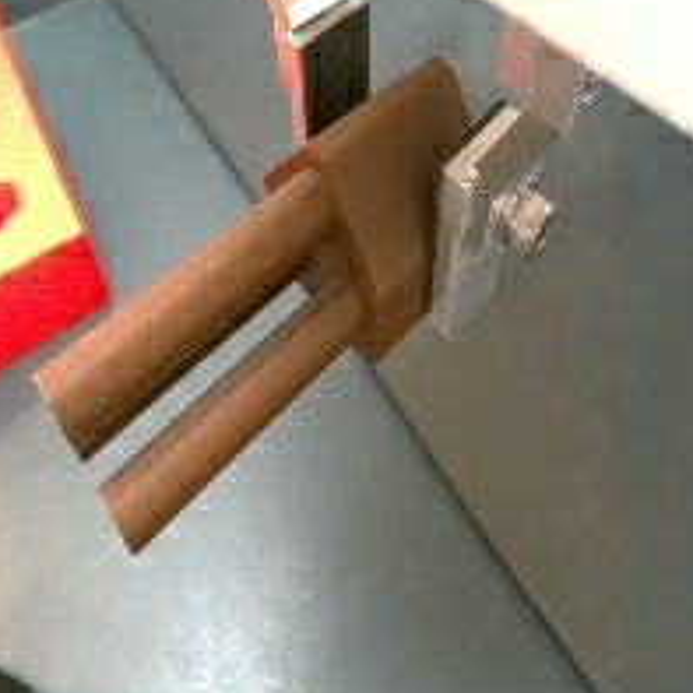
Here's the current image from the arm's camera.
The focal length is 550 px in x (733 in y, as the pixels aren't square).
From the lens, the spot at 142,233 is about 38.4cm away.
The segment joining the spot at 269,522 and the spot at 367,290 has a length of 19.9cm.
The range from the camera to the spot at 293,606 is 27.5cm.
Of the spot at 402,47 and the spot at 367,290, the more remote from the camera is the spot at 402,47.
